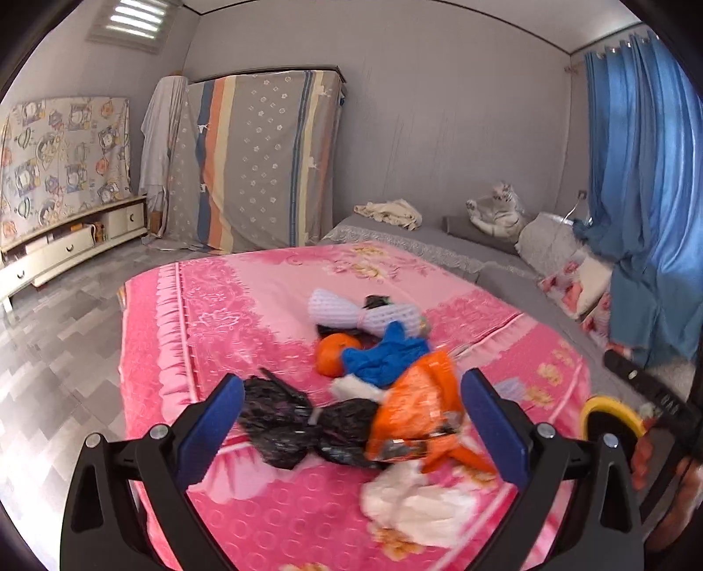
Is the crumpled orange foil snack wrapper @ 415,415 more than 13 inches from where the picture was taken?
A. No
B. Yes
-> A
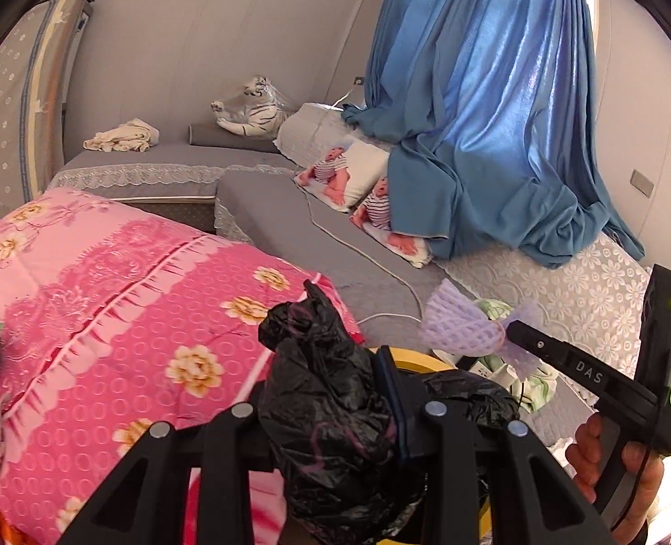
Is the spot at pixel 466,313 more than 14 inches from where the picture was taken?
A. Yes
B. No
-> B
